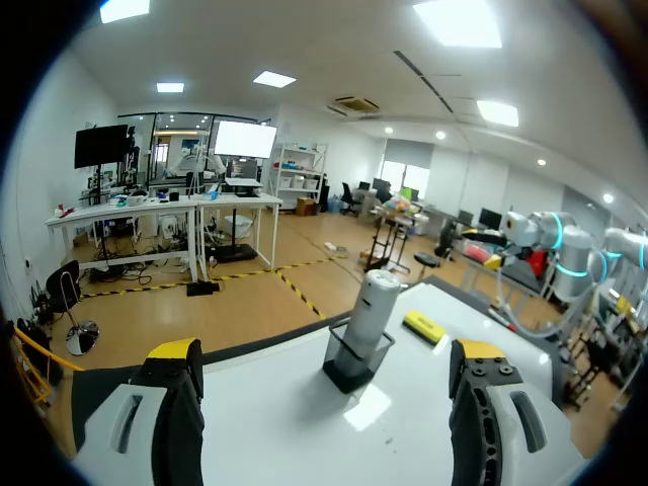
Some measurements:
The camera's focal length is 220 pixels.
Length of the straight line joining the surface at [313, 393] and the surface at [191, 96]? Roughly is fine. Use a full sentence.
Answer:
The actual distance between the surface at [313, 393] and the surface at [191, 96] is close to 562 cm.
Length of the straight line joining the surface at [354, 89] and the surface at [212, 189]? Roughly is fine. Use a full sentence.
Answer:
The actual distance between the surface at [354, 89] and the surface at [212, 189] is close to 288 cm.
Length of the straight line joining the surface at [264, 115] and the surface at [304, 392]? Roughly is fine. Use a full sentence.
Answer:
The actual distance between the surface at [264, 115] and the surface at [304, 392] is close to 584 cm.
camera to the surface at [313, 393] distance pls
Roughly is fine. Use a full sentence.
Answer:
The depth of the surface at [313, 393] is 28 cm.
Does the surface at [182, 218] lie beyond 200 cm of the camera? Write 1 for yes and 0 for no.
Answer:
1
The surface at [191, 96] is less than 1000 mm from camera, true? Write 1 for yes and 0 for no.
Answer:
0
